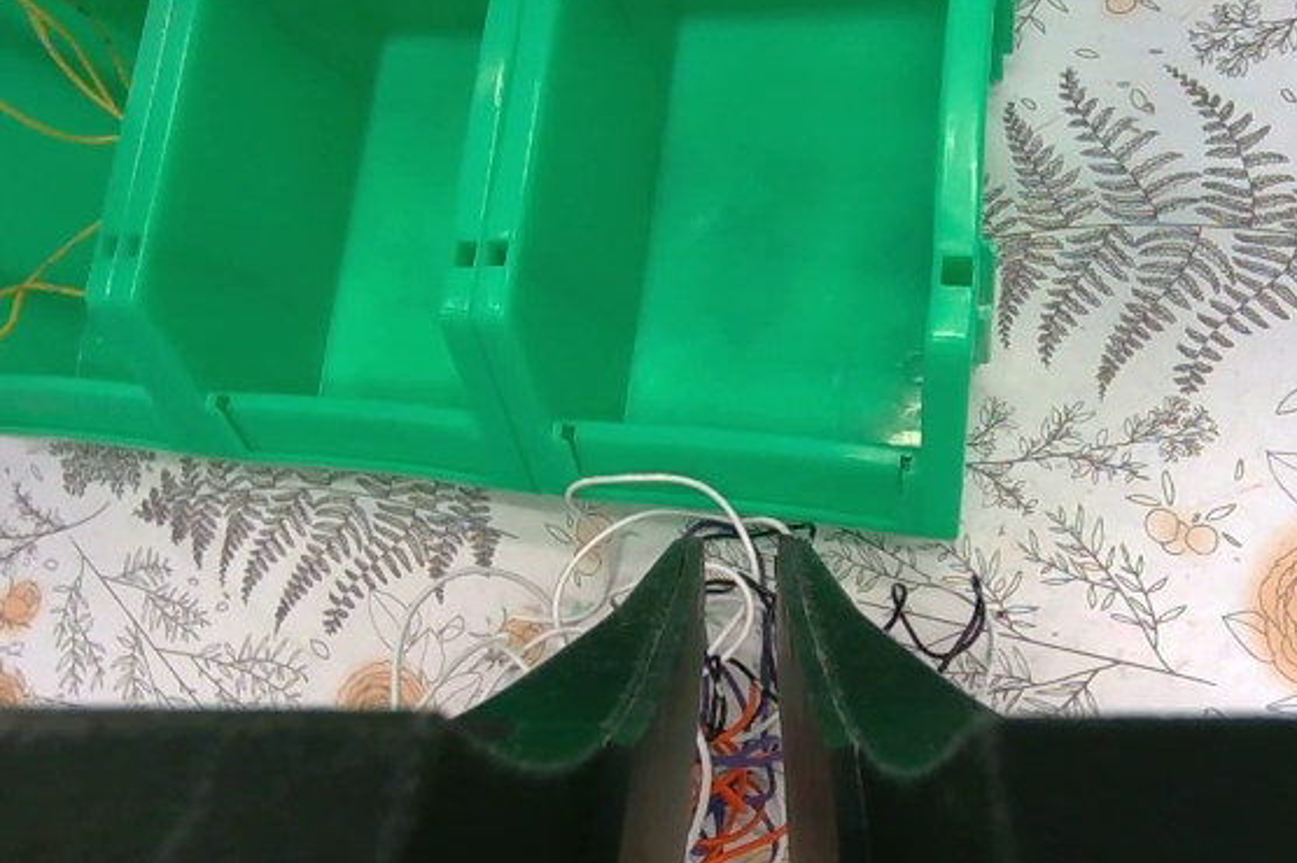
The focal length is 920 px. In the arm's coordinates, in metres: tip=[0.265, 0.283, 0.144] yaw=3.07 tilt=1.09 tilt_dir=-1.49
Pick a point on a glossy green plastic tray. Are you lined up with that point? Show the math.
Glossy green plastic tray: pixel (530, 183)
Going straight down, the gripper lands at: (868, 592)
Error right in the image ≈ -0.069 m
Error up in the image ≈ 0.099 m
Image right, in the arm's axes = (cos(yaw), sin(yaw)) = (cos(3.07), sin(3.07)) = (-0.997, 0.072)
Image up, in the arm's axes = (-sin(yaw), cos(yaw)) = (-0.072, -0.997)
Move = error right · image right + error up · image up = -0.069 · (-0.997, 0.072) + 0.099 · (-0.072, -0.997) = (0.062, -0.104) m
New position = tip + move = (0.265, 0.283) + (0.062, -0.104) = (0.327, 0.179) m
Length of the move = √(0.062² + (-0.104)²) = 0.121 m
Lined up (within 0.02 m)? 0.121 ≥ 0.02, so no
